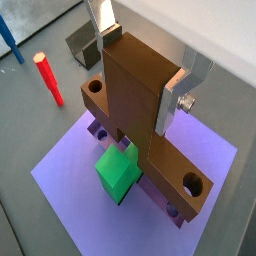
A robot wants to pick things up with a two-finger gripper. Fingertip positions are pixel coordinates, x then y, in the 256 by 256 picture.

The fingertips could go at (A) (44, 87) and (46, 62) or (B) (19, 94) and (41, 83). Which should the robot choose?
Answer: A

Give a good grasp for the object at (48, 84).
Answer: [[36, 80], [56, 67]]

